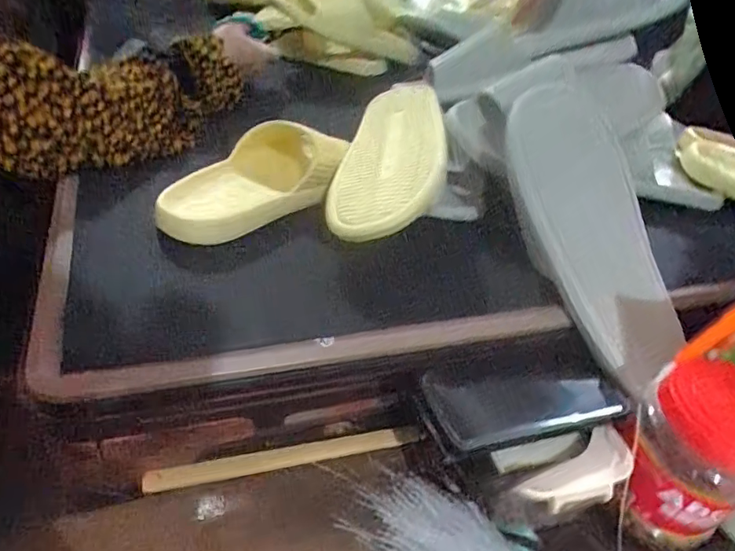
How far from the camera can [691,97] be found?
1.252 meters

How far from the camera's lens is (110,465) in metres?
0.358

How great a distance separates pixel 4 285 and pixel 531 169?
58.2cm

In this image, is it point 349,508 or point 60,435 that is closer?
point 60,435

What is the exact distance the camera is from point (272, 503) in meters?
0.385

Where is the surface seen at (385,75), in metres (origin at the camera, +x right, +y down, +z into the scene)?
(0.029, -0.329, 0.837)

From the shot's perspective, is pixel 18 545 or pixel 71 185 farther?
pixel 71 185

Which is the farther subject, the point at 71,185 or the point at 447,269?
the point at 447,269

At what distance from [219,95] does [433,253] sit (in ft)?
1.089

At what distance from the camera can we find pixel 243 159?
0.503 metres

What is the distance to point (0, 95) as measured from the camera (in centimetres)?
41.4

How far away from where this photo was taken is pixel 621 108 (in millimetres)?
553

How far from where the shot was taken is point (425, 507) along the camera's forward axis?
1.283ft

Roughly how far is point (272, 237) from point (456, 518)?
270mm

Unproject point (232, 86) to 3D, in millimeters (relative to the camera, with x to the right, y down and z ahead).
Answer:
(-167, -232, 627)

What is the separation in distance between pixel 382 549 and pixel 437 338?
15.8cm

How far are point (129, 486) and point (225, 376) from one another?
0.119 m

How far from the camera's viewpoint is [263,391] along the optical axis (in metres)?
0.363

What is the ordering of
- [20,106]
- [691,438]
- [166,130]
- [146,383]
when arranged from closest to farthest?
1. [146,383]
2. [691,438]
3. [20,106]
4. [166,130]

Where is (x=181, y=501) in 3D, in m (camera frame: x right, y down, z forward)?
(-0.137, 0.166, 0.375)

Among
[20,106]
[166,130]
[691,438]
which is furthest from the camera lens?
[166,130]

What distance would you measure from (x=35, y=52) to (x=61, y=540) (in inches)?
14.90

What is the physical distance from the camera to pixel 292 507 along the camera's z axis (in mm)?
383
